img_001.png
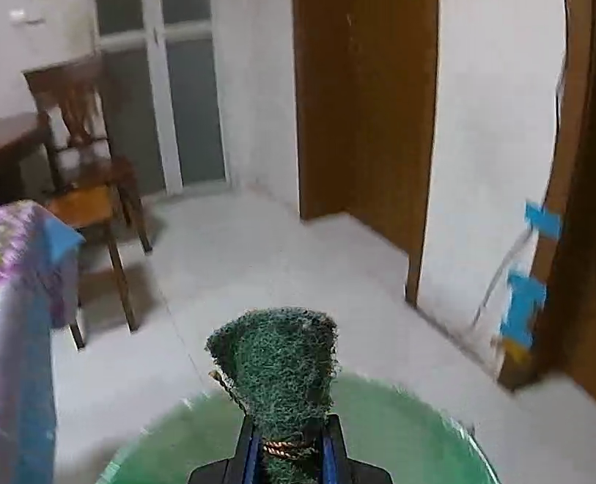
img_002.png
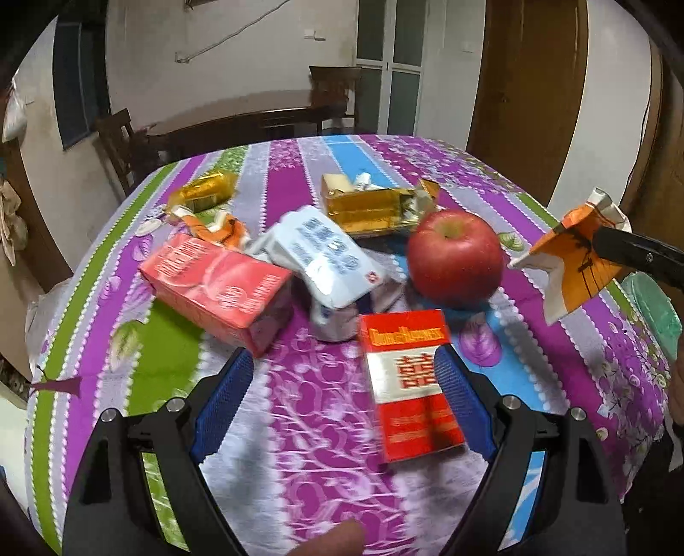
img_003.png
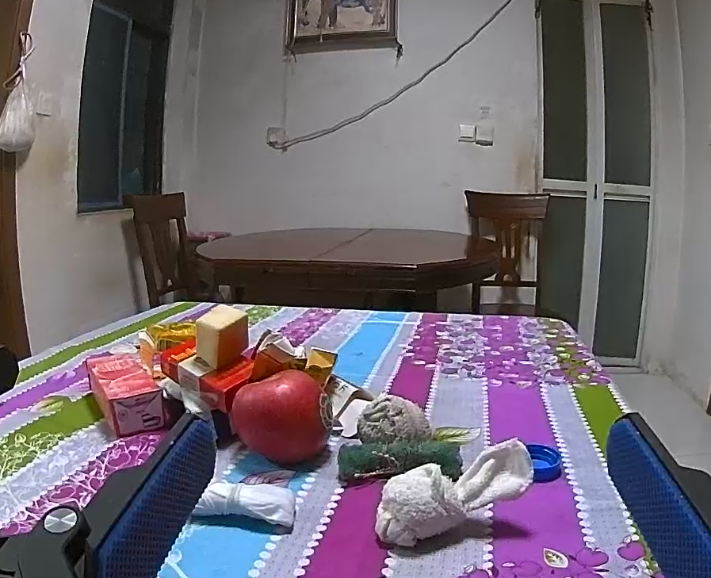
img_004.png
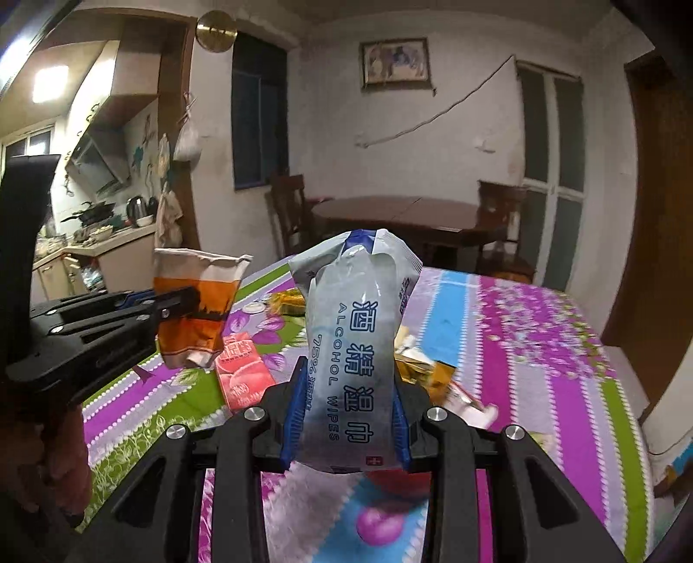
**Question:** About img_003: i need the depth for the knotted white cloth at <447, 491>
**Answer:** 0.26 metres

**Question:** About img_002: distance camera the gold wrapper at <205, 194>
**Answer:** 0.29 metres

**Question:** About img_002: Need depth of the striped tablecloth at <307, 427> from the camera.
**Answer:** 0.13 metres

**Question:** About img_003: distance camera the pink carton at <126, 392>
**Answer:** 0.39 metres

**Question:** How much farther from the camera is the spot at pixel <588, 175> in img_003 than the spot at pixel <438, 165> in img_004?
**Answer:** 0.43 metres

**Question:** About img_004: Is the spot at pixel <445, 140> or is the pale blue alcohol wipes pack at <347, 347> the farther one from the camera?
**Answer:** The spot at pixel <445, 140>

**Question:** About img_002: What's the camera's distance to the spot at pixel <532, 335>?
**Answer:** 0.17 metres

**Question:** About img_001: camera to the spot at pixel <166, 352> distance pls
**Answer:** 1.41 metres

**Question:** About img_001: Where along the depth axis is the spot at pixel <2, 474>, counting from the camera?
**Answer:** 0.25 metres

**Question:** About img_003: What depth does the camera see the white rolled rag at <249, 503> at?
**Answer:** 0.28 metres

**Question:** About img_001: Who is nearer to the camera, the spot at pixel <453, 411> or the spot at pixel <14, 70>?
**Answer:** The spot at pixel <453, 411>

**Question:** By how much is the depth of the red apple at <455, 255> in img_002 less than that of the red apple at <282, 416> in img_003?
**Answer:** 0.18 metres

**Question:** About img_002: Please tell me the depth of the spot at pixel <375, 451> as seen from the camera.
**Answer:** 0.12 metres

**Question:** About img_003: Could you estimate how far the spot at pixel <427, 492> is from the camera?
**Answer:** 0.26 metres

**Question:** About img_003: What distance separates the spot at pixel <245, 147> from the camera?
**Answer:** 2.54 metres

